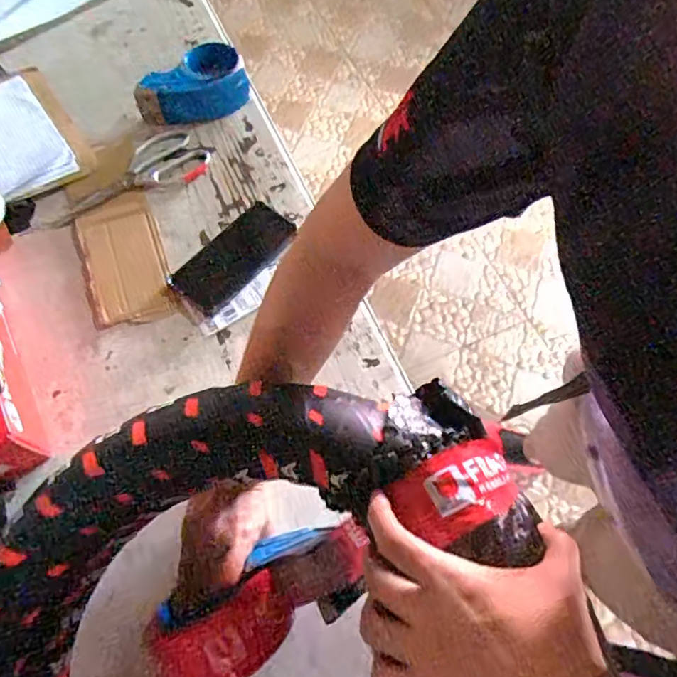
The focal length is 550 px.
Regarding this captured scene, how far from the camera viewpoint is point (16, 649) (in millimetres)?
395

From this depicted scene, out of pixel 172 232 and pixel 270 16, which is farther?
pixel 270 16

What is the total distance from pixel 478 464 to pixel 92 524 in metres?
0.270

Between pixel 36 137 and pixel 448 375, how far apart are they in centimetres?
106.4

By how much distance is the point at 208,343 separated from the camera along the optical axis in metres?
0.629

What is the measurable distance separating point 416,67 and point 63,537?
2125 mm

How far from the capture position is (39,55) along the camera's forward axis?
86.6 centimetres

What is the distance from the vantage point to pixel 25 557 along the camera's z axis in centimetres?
38.4

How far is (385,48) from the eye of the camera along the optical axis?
2044 mm

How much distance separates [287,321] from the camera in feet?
1.459

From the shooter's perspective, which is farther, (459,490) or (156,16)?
(156,16)

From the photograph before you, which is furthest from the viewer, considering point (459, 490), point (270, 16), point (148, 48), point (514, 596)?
point (270, 16)

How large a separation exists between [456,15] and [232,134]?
203.3cm

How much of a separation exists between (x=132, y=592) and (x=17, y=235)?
0.464m

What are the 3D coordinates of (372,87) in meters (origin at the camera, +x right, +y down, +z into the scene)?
(0.126, -0.924, 1.938)

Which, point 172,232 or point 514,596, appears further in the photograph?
point 172,232

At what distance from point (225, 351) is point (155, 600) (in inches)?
9.93

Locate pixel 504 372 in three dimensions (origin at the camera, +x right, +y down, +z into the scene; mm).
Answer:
(439, 87, 1457)

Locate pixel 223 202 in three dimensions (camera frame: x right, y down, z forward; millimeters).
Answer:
(-154, -184, 717)

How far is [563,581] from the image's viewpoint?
0.985 feet

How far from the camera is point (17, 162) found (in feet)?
2.393

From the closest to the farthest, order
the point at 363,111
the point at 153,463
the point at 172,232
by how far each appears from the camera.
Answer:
the point at 153,463 → the point at 172,232 → the point at 363,111

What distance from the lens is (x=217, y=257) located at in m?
0.676
